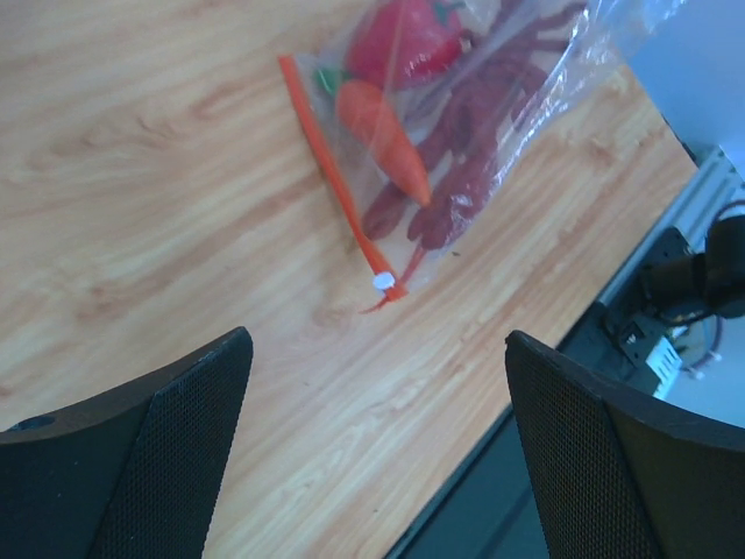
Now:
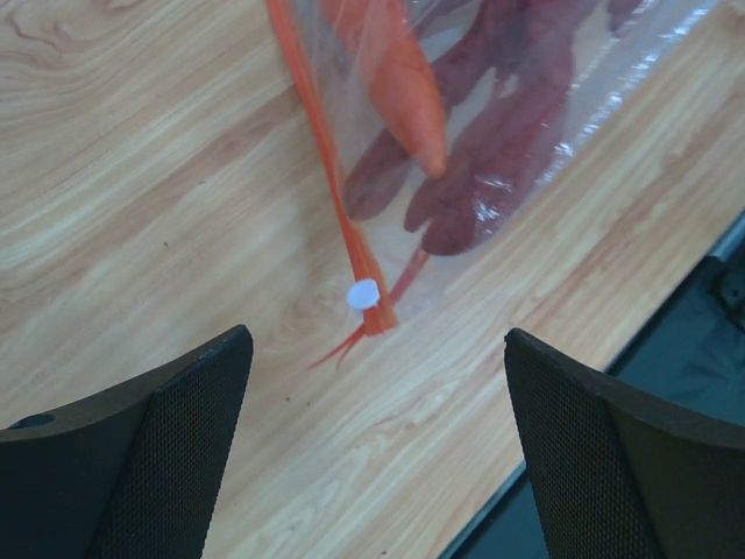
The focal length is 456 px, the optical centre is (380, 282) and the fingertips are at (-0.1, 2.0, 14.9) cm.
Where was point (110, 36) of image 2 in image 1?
[200, 132]
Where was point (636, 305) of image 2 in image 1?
[548, 333]
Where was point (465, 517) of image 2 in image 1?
[435, 486]
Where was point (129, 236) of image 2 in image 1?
[202, 261]
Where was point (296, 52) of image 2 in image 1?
[321, 146]
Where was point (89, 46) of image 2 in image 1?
[186, 137]
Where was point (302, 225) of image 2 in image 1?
[321, 259]
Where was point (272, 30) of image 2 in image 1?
[303, 135]
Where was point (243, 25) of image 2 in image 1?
[284, 131]
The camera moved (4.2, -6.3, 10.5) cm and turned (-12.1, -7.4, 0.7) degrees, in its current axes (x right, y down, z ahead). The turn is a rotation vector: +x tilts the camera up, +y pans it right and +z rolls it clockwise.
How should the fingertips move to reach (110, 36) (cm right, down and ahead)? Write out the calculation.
In image 1: (200, 132)
Lens distortion: small
With the camera's turn undone = (200, 132) rotated by (12.1, 7.4, -0.7) degrees = (249, 27)
Parallax in x = 249 - 110 = 139 px
Pixels from centre = 249 - 380 = -131 px
Depth = (focal length · move right - pixels from centre · move ahead) / parallax = (456 · 4.2 - (-131) · 10.5) / 139 = (1915.2 - (-1375.5)) / 139 = 3290.7 / 139 = 23.7 cm
Right of the camera ≈ -14.3 cm
Down from the camera ≈ -13.0 cm
From the fingertips = (right, down, depth) - fingertips = (-14.3, -13.0, 23.7) - (-0.1, 2.0, 14.9) = (-14.2, -15.0, 8.8) cm
Between the fingers? no
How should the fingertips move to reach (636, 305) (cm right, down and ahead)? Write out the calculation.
In image 1: (548, 333)
Lens distortion: small
With the camera's turn undone = (548, 333) rotated by (12.1, 7.4, -0.7) degrees = (619, 234)
Parallax in y = 234 - 305 = -71 px
Pixels from centre = 234 - 282 = -48 px
Depth = (focal length · move down - pixels from centre · move ahead) / parallax = (456 · (-6.3) - (-48) · 10.5) / (-71) = (-2872.8 - (-504)) / (-71) = -2368.8 / (-71) = 33.4 cm
Right of the camera = (x - centre x) · depth / focal length = (636 - 380) · 33.4 / 456 = 18.8 cm
Down from the camera = (y - centre y) · depth / focal length = (305 - 282) · 33.4 / 456 = 1.7 cm
From the fingertips = (right, down, depth) - fingertips = (18.8, 1.7, 33.4) - (-0.1, 2.0, 14.9) = (18.9, -0.3, 18.5) cm
Between the fingers? no
